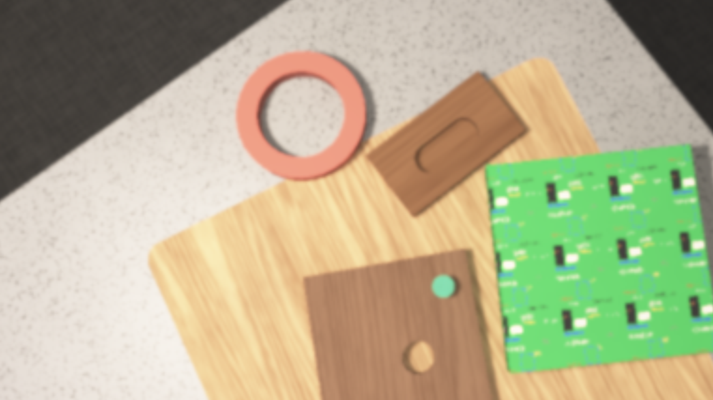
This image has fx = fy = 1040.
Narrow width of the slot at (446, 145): 0.025 metres
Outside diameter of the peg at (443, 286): 0.018 metres
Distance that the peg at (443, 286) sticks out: 0.015 metres
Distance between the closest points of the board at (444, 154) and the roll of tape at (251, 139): 0.010 metres
